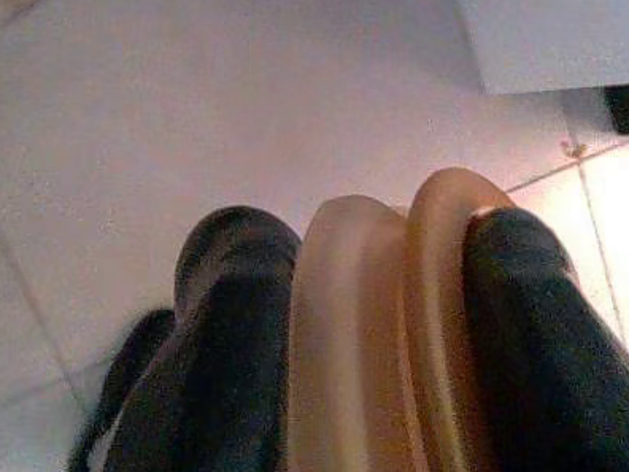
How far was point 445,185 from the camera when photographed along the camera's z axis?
0.316 feet

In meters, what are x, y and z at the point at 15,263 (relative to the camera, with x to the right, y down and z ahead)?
(-0.276, 0.025, 0.603)

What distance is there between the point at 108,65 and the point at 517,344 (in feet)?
1.93

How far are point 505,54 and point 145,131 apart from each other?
34.7cm

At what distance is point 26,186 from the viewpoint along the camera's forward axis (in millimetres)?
594

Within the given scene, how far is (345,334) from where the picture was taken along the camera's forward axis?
0.250 ft

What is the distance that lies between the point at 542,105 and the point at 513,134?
0.04 meters

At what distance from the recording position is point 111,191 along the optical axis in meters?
0.61

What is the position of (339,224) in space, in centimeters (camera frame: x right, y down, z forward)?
(0.4, -0.2, 9.5)

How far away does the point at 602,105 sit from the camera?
693 millimetres

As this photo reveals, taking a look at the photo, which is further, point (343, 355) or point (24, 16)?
point (24, 16)

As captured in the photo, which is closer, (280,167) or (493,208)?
(493,208)

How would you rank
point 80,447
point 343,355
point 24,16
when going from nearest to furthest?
1. point 343,355
2. point 24,16
3. point 80,447

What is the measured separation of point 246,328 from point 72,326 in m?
0.60

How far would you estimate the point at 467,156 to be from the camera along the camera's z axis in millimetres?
669

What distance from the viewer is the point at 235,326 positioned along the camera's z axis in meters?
0.07

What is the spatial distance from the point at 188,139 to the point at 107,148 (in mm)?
74

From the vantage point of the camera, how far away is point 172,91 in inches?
23.66

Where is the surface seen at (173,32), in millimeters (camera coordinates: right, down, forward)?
(-129, -187, 592)

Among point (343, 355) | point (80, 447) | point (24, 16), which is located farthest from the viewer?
point (80, 447)

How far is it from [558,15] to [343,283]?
19.62 inches

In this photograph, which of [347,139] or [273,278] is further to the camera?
[347,139]

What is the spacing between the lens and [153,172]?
611 mm
